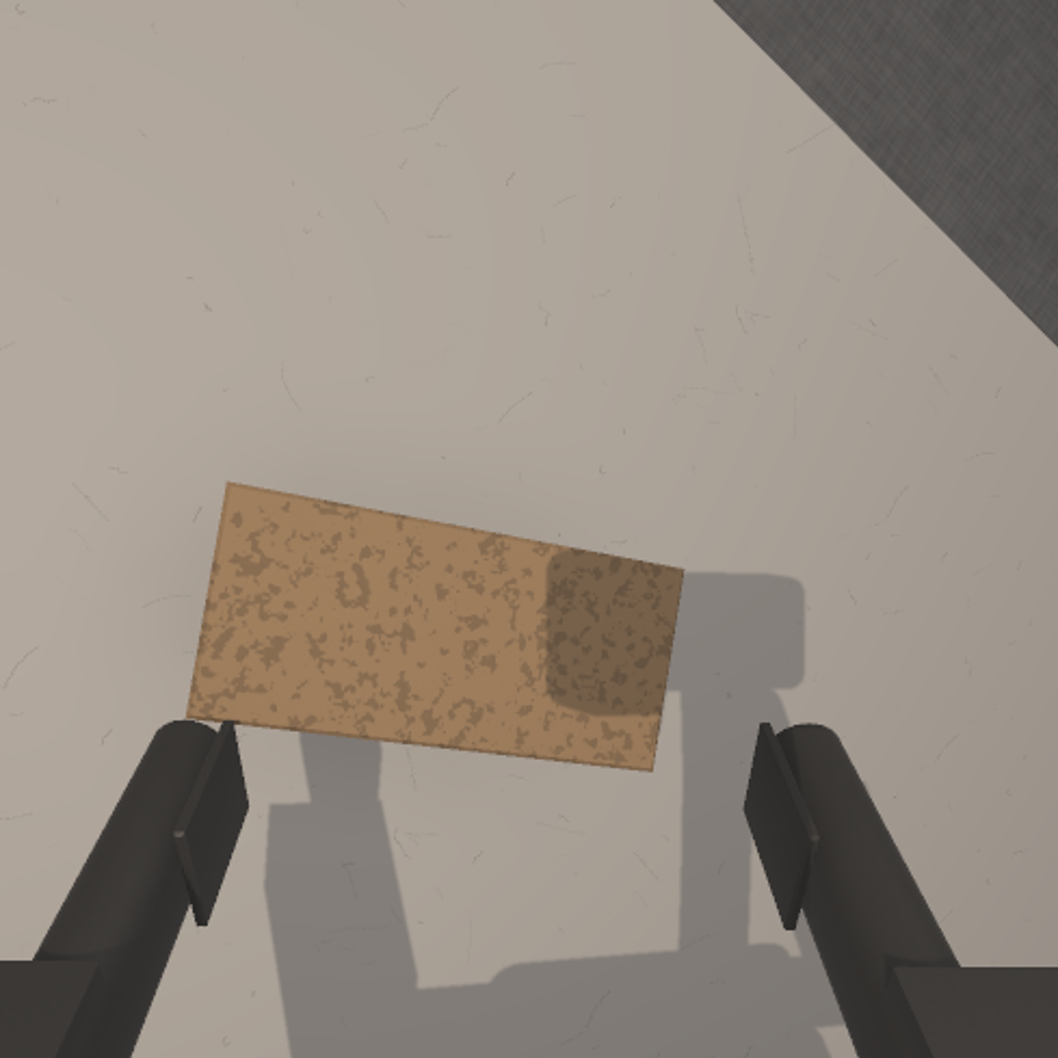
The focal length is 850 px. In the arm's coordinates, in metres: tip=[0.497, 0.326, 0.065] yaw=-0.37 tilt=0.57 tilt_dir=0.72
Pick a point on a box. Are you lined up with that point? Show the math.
Box: pixel (431, 635)
Spot straight below the gripper: (406, 696)
Error right in the image ≈ -0.009 m (as if seen from straight overhead; perspective puts the point's pixel right of the landing spot)
Error up in the image ≈ 0.022 m
Image right, in the arm's axes = (cos(yaw), sin(yaw)) = (cos(-0.37), sin(-0.37)) = (0.932, -0.362)
Image up, in the arm's axes = (-sin(yaw), cos(yaw)) = (0.362, 0.932)
Move = error right × image right + error up × image up = -0.009 × (0.932, -0.362) + 0.022 × (0.362, 0.932) = (0.000, 0.024) m
Target = tip + move = (0.497, 0.326) + (0.000, 0.024) = (0.497, 0.350) m
Distance to move = √(0.000² + 0.024²) = 0.024 m
Lined up (within 0.02 m)? 0.024 ≥ 0.02, so no
